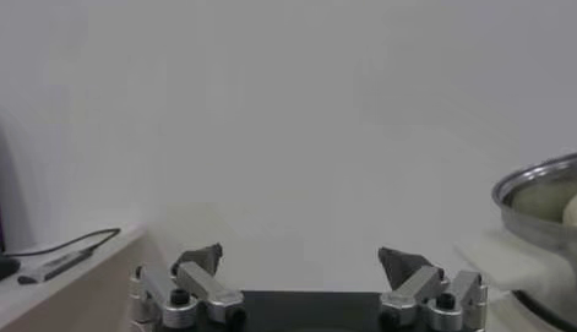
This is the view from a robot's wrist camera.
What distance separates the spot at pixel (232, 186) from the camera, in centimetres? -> ~66.2 cm
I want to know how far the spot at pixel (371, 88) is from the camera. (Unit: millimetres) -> ~624 mm
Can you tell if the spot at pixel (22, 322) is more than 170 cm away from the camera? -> No
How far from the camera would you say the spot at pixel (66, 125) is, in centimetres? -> ~68.8 cm
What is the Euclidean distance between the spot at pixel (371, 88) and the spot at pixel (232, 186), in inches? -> ~10.7 in
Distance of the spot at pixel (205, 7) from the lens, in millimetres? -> ~645 mm
